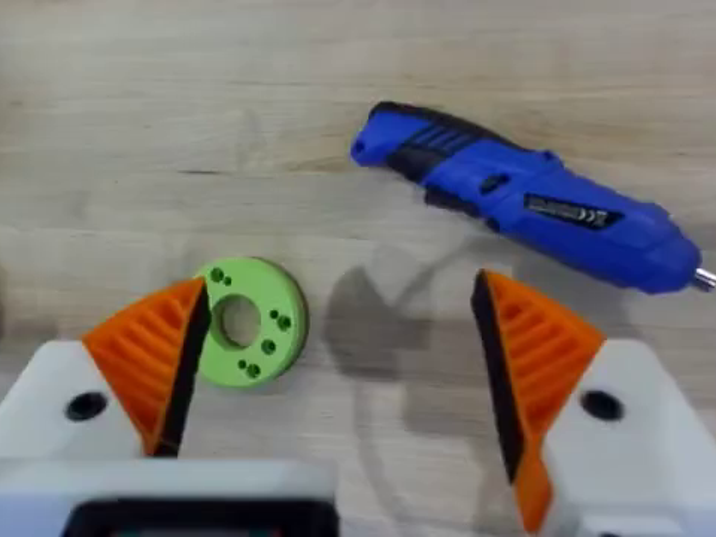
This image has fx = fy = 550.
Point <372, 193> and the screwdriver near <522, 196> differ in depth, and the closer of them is the screwdriver near <522, 196>.
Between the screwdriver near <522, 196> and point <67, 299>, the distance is 33.8 cm.
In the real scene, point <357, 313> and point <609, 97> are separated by 20.9 cm, point to point.
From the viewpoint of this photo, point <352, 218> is 37.2 cm away.
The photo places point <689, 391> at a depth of 33.0 cm.
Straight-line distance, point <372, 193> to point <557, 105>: 12.9 cm.
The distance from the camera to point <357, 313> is 36.8 cm.
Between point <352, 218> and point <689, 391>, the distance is 22.7 cm.
